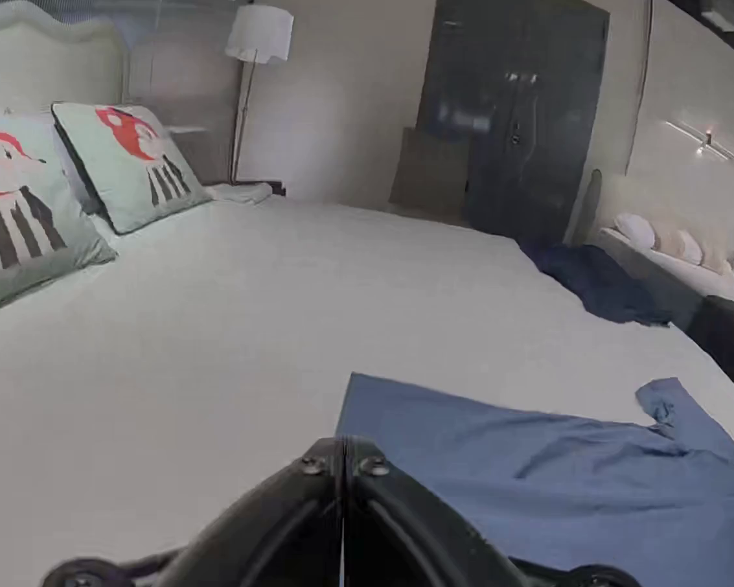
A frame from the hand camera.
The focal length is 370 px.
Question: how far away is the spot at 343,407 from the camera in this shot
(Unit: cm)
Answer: around 39 centimeters

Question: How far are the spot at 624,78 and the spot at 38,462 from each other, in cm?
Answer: around 378 centimeters

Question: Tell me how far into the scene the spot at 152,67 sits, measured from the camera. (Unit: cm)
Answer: around 134 centimeters

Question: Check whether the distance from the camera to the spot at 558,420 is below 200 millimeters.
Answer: no

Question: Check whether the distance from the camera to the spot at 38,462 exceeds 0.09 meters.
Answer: yes

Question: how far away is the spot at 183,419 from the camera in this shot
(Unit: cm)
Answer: around 32 centimeters

